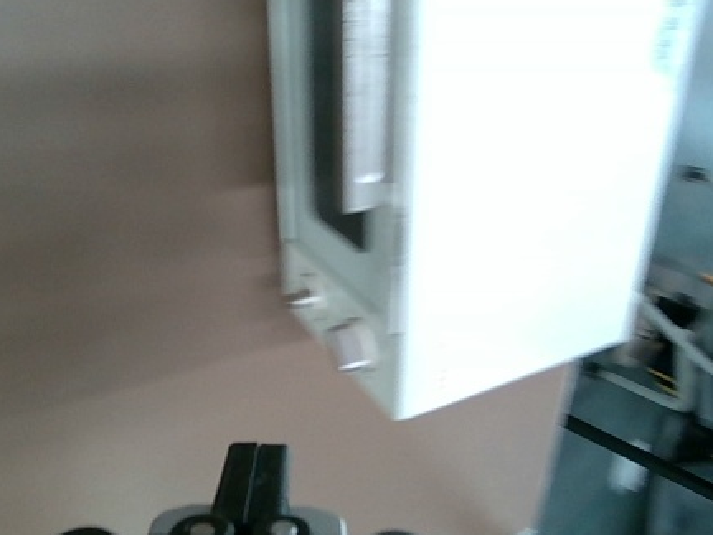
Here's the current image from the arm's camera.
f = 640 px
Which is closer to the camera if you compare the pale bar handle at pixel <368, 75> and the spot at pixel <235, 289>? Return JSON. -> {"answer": "pale bar handle at pixel <368, 75>"}
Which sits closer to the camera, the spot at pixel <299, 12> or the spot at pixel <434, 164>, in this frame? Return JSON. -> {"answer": "spot at pixel <434, 164>"}
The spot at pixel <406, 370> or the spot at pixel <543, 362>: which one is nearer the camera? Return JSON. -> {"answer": "spot at pixel <406, 370>"}
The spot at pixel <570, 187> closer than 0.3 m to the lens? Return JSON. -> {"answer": false}
